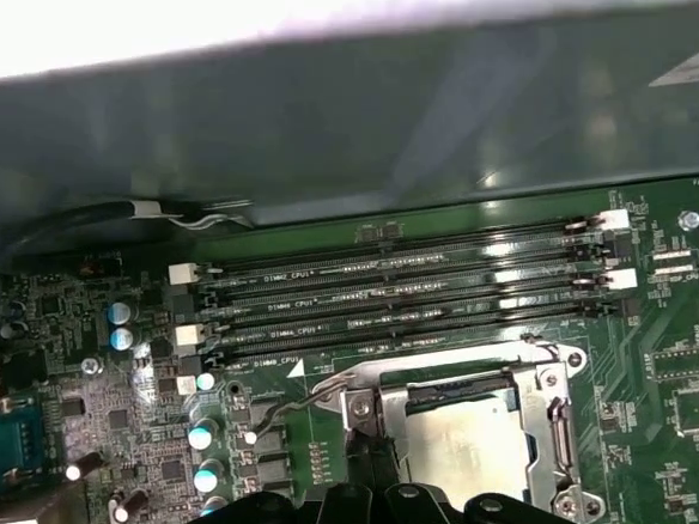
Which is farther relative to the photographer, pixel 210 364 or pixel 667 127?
pixel 210 364

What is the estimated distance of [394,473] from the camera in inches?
5.11

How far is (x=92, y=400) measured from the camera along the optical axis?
0.167 metres

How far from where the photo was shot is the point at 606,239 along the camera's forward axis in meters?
0.166

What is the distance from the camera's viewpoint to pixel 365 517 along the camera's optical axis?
0.309 feet

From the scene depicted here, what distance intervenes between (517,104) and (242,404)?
13.6cm

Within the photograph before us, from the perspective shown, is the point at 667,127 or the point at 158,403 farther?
the point at 158,403

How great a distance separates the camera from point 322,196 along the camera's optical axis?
146 mm

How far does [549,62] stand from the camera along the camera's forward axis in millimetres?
65

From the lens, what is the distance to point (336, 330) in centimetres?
17.3

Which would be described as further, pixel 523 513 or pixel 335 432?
pixel 335 432

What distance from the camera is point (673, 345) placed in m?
0.181

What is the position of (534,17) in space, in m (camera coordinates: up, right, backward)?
(0.027, 0.021, -0.054)

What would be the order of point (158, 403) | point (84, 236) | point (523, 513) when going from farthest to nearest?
point (158, 403), point (84, 236), point (523, 513)

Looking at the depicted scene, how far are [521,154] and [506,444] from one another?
10.5cm

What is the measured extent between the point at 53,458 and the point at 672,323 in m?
0.235

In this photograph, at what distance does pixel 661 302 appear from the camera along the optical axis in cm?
18.1

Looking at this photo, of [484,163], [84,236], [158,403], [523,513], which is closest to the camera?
[523,513]

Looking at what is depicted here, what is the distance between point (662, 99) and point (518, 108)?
0.090 ft

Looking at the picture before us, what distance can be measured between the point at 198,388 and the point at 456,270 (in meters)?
0.103

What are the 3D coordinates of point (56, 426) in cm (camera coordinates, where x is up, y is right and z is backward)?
(-5.9, -10.6, -16.6)

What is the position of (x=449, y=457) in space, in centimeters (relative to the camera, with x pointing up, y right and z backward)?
(-6.9, 3.5, -16.7)

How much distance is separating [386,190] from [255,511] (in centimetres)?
9.4
